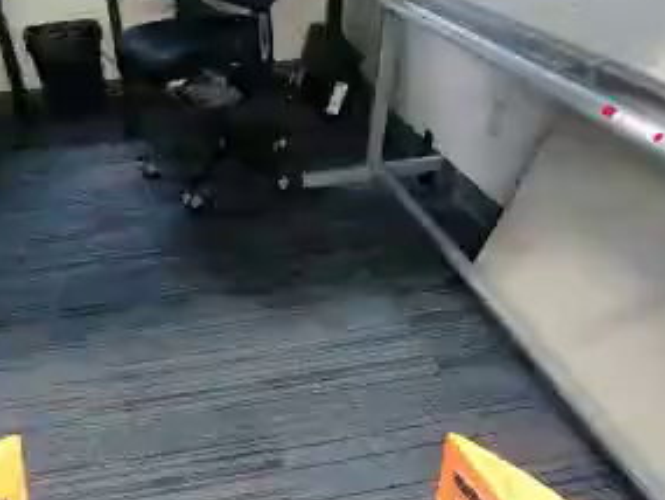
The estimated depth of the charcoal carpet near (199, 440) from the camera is 1.20m.
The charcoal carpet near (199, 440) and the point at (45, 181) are 1.51m apart.
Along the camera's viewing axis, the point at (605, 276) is 1.33m out.
